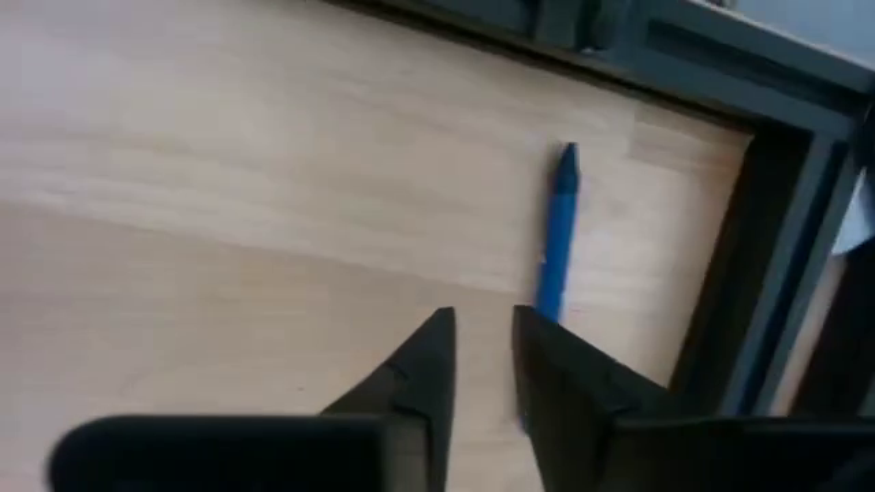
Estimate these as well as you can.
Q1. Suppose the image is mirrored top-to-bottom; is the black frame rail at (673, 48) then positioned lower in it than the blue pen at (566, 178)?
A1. yes

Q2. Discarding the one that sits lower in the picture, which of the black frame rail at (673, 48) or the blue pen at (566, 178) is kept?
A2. the black frame rail

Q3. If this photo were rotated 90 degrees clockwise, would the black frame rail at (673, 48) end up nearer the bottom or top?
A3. bottom

